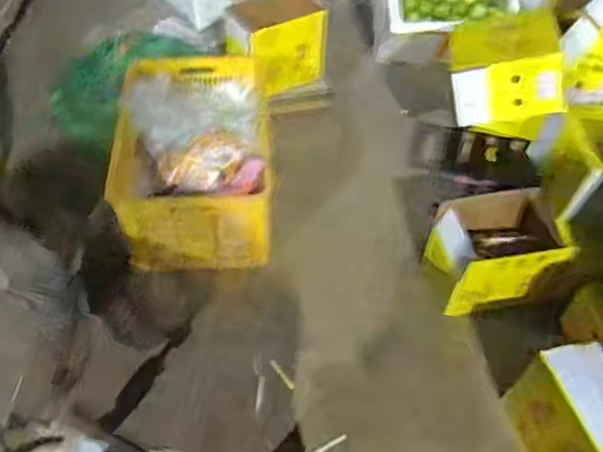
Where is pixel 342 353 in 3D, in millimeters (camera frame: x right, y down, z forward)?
(109, 341, 1541)

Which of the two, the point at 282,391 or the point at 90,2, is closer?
the point at 282,391

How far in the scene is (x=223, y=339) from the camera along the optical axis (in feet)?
5.059

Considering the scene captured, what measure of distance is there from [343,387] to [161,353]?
48.7 cm

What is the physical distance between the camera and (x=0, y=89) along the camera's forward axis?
6.596 ft

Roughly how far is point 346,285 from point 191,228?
0.460m

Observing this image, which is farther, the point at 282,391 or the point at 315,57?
the point at 315,57

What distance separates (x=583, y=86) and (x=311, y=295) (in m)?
1.173

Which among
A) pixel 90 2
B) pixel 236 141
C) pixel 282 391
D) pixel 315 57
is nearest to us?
pixel 282 391

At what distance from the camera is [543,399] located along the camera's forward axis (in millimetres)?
1364

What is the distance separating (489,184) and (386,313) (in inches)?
22.40

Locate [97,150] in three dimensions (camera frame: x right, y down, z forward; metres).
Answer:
(-0.623, -0.232, 1.702)

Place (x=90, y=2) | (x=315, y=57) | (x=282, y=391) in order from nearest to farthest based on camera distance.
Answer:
(x=282, y=391)
(x=315, y=57)
(x=90, y=2)

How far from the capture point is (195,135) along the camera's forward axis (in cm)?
153.5

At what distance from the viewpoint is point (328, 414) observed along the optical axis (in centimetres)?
148.4

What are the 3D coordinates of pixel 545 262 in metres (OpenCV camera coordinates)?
(0.587, 0.087, 1.423)

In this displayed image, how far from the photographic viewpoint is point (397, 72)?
7.017 ft

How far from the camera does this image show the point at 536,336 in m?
1.686

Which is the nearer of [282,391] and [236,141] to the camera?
[282,391]

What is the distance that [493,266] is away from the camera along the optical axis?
4.663ft

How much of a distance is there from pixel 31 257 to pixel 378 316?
0.966 m

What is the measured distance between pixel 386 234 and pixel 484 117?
44.9 centimetres

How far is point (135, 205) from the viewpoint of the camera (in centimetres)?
153.0
